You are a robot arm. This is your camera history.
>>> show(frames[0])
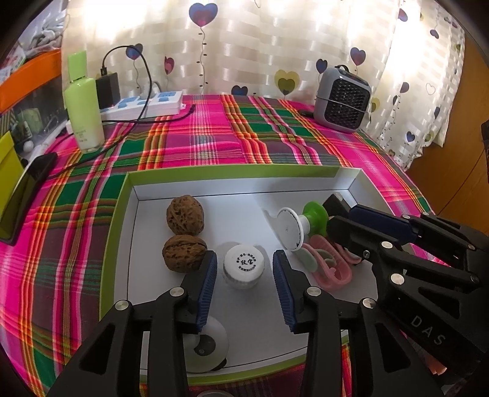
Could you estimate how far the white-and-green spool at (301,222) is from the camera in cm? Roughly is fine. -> 13 cm
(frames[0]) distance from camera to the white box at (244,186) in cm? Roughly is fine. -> 17 cm
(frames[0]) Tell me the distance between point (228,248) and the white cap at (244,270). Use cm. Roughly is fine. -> 3 cm
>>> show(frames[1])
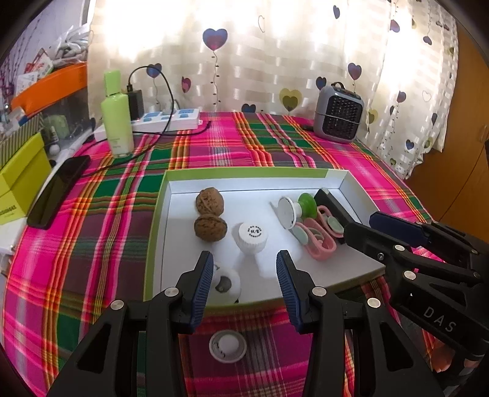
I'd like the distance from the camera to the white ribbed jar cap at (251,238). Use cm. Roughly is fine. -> 16 cm
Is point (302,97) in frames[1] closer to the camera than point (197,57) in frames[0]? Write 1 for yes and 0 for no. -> 0
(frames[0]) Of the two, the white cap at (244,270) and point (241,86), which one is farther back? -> point (241,86)
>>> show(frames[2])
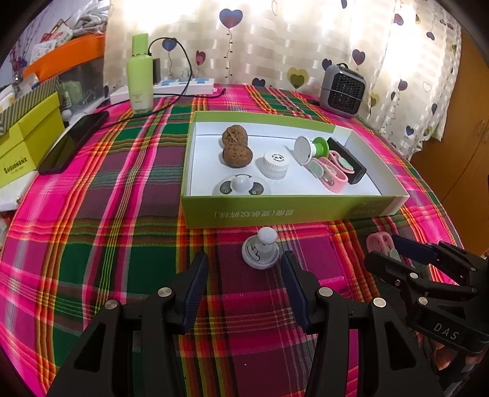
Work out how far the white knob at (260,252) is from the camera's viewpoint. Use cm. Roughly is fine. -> 12 cm
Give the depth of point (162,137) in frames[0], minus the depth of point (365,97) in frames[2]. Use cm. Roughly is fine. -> -25 cm
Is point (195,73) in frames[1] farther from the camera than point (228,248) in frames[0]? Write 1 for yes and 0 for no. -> 1
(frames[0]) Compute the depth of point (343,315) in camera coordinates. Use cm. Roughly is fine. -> 6 cm
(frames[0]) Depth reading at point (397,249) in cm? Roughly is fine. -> 8 cm
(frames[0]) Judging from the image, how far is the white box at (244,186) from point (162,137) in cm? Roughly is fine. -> 14 cm
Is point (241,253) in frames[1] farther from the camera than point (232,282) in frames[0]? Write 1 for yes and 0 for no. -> 1
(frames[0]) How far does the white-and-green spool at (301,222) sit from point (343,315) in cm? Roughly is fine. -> 8 cm
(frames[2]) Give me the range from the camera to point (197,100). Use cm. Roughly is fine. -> 32 cm
